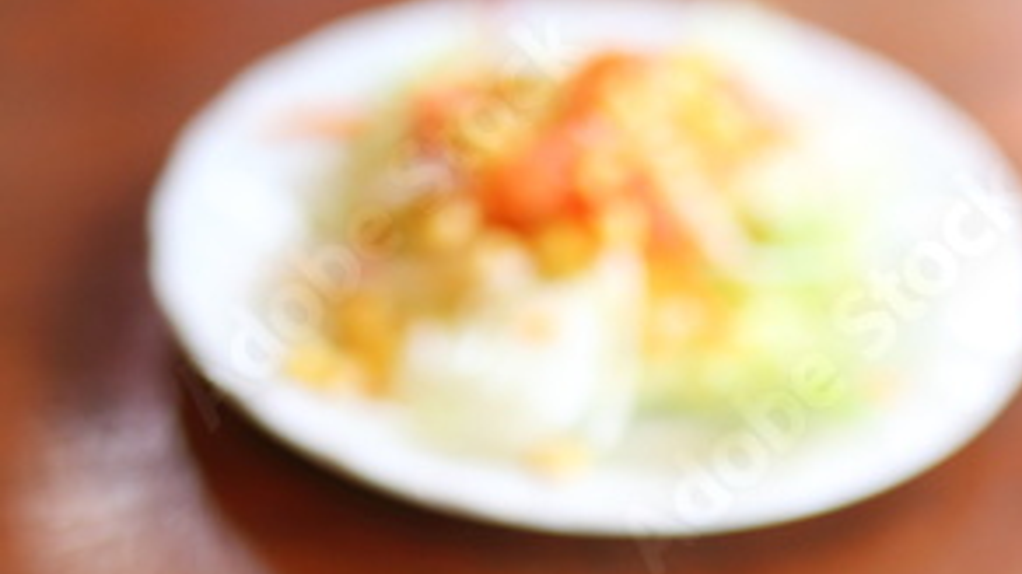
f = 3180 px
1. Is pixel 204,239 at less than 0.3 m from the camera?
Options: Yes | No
No
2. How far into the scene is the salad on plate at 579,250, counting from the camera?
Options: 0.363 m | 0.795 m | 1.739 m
0.795 m
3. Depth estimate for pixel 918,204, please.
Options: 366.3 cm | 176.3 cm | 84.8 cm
84.8 cm
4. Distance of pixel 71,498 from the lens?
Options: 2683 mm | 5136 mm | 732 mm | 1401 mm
732 mm
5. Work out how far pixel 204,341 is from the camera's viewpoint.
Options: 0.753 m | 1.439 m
0.753 m
